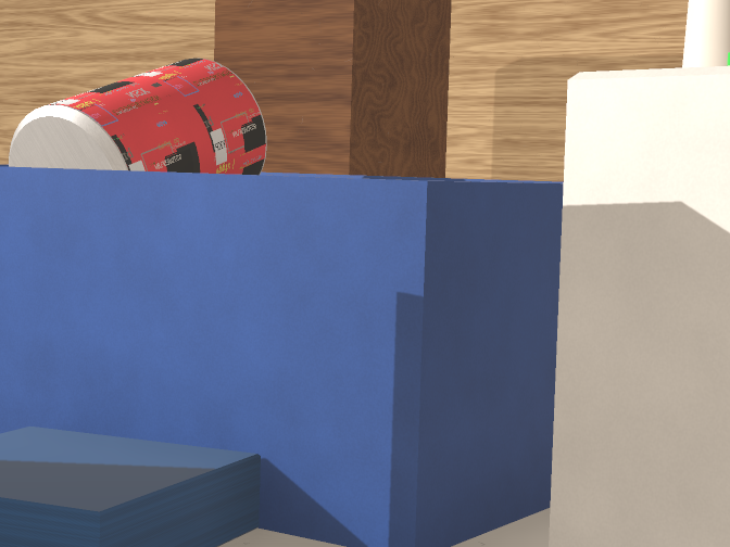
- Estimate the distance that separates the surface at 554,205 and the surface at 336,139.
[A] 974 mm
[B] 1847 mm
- B
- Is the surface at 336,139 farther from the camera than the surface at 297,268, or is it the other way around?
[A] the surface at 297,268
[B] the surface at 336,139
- B
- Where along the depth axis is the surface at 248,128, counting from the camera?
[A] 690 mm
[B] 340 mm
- A
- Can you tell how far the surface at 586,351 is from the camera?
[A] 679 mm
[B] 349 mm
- B
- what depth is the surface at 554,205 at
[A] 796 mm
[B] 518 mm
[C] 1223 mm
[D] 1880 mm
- B
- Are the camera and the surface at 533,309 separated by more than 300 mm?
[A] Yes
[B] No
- A
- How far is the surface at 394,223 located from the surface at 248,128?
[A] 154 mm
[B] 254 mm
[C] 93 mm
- B
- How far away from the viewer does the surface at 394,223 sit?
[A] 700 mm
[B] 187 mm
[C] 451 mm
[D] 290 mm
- C
